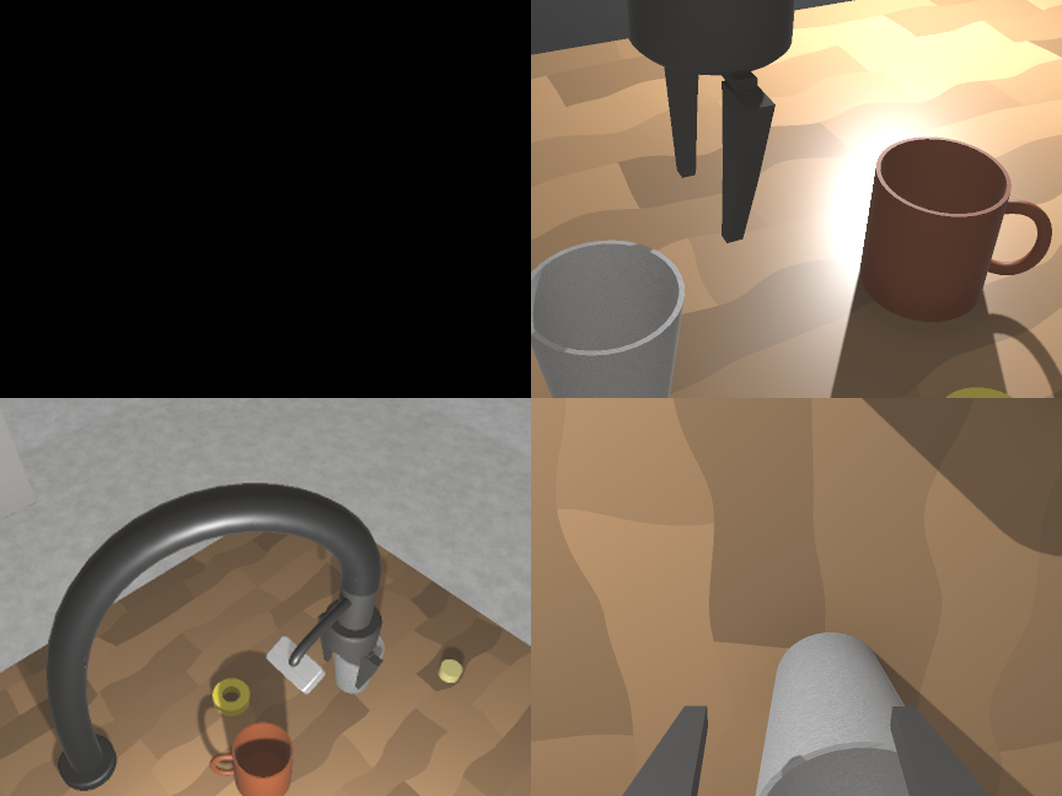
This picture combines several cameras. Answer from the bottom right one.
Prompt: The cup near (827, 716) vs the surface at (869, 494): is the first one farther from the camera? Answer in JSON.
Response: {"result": false}

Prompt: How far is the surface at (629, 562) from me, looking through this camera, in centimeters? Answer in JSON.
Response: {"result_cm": 29.3}

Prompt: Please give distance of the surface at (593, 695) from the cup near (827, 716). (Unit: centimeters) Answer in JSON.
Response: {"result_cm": 15.9}

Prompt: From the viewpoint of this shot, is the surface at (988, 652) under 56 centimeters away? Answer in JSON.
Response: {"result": true}

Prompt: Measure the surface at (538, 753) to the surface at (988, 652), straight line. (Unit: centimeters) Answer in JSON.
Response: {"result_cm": 27.5}

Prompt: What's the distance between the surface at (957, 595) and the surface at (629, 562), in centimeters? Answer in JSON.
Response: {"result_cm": 17.5}

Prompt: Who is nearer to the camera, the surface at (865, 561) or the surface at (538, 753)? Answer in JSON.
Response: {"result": "surface at (865, 561)"}

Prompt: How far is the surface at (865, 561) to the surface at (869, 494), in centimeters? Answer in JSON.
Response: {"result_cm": 3.6}

